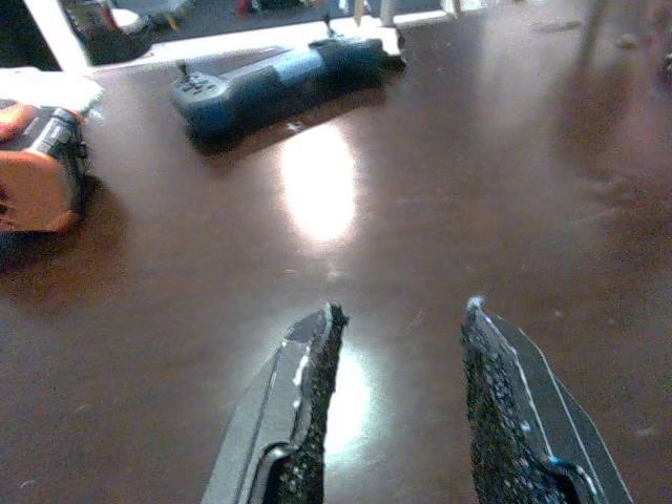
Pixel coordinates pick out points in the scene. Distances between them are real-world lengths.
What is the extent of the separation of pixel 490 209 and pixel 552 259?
4.4cm

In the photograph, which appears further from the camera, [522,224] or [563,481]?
[522,224]

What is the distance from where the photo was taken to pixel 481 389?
0.09 meters

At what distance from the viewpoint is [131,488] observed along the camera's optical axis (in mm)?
142

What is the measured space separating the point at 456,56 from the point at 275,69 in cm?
17.9

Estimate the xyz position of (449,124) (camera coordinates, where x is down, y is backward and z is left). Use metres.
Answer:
(-0.089, -0.304, -0.079)

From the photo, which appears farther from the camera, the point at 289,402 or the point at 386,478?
the point at 386,478

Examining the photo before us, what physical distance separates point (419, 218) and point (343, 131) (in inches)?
4.76

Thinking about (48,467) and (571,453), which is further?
(48,467)

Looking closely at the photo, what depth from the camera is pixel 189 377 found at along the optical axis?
0.564 feet

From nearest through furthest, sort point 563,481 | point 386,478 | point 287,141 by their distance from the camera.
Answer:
point 563,481
point 386,478
point 287,141

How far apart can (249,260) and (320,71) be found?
0.702 feet

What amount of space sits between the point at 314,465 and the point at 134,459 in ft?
0.36

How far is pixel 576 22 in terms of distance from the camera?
1.426 feet

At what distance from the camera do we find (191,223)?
0.25 metres

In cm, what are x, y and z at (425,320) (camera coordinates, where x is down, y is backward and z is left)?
(3.0, -17.9, -3.6)

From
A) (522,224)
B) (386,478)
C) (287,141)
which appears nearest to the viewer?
(386,478)

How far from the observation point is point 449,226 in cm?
22.0

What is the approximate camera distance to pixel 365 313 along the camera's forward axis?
0.19m

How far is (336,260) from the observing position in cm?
21.2

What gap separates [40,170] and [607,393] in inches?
11.32

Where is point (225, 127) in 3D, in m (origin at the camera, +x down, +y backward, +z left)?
(-0.092, -0.321, 0.085)

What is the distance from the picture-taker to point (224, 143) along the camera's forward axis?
32.3cm
